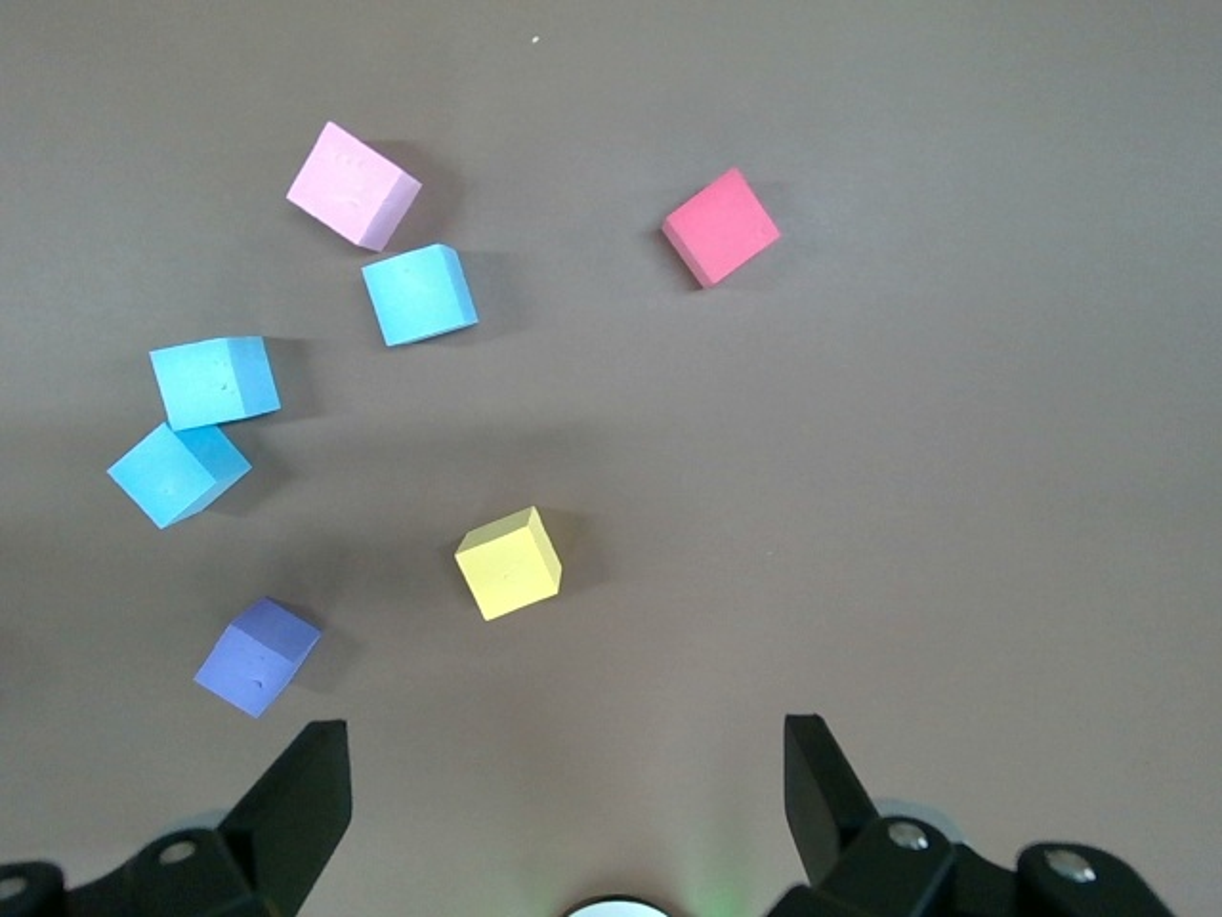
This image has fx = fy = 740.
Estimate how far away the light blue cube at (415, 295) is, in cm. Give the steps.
Actual size ≈ 6.9 cm
Edges: (374, 309), (465, 280)
Size in the image = √((465 − 374)² + (309 − 280)²) = 96 px
Depth = focal length × actual size / size in the image = 740 × 6.9 / 96 = 53.2 cm
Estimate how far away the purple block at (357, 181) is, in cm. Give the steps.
Actual size ≈ 6.1 cm
Edges: (329, 225), (377, 153)
Size in the image = √((377 − 329)² + (225 − 153)²) = 87 px
Depth = focal length × actual size / size in the image = 740 × 6.1 / 87 = 51.9 cm
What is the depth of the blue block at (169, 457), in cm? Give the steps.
Actual size ≈ 6.7 cm
Edges: (149, 433), (208, 503)
Size in the image = √((208 − 149)² + (503 − 433)²) = 92 px
Depth = focal length × actual size / size in the image = 740 × 6.7 / 92 = 53.9 cm
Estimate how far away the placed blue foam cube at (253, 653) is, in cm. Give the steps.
Actual size ≈ 6.4 cm
Edges: (223, 633), (291, 679)
Size in the image = √((291 − 223)² + (679 − 633)²) = 82 px
Depth = focal length × actual size / size in the image = 740 × 6.4 / 82 = 57.8 cm
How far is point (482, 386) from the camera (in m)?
0.605
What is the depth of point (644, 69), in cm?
55.7
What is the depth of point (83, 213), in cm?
57.8
